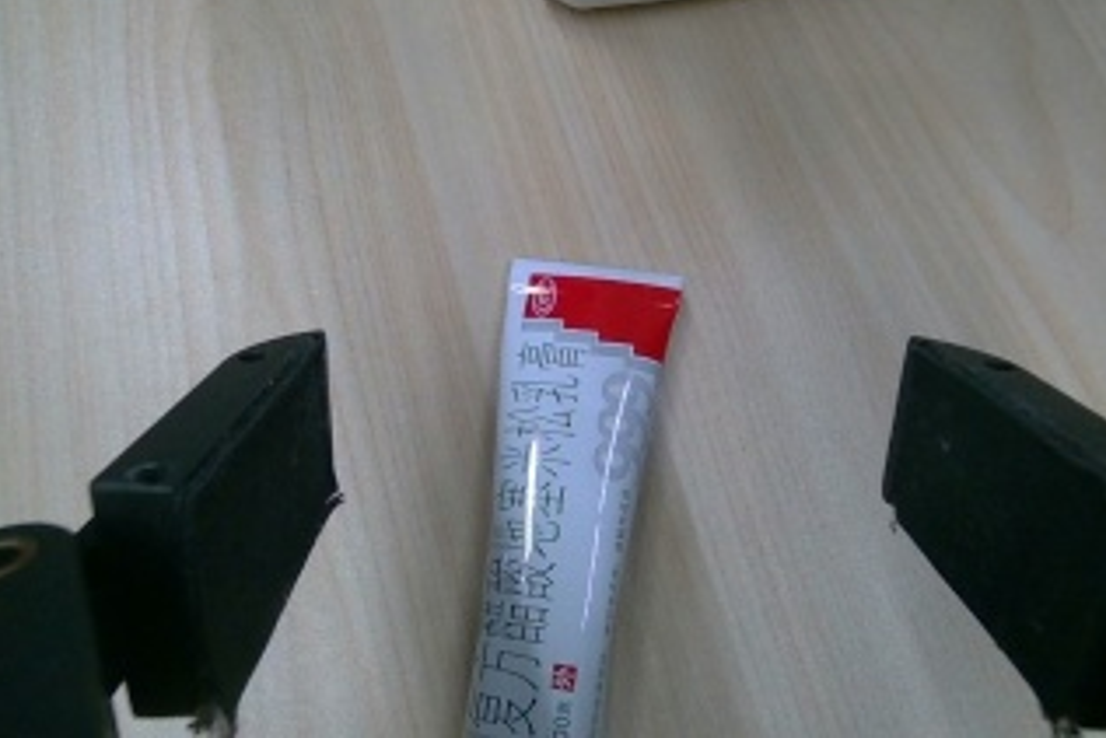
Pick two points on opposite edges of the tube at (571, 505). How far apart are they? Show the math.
Physical size ≈ 2.4 cm
Opposite edges: (493, 496), (636, 513)
Size in pixels = √((636 - 493)² + (513 - 496)²) = 144 px
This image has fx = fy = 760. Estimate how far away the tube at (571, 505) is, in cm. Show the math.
Distance = focal length × physical size / size in pixels = 760 × 2.4 / 144 = 12.7 cm
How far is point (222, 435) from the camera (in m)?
0.071
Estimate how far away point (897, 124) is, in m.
0.173
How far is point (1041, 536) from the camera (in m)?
0.074
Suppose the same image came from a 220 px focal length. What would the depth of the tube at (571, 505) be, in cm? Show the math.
Distance = focal length × physical size / size in pixels = 220 × 2.4 / 144 = 3.7 cm
